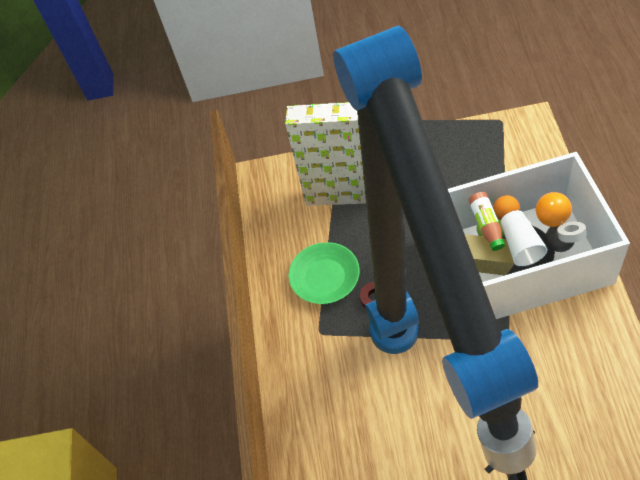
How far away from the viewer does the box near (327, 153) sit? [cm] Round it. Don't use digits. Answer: one hundred eighty-seven centimetres
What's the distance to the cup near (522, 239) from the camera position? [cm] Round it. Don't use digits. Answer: one hundred seventy-one centimetres
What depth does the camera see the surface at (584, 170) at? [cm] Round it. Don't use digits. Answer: one hundred seventy-nine centimetres
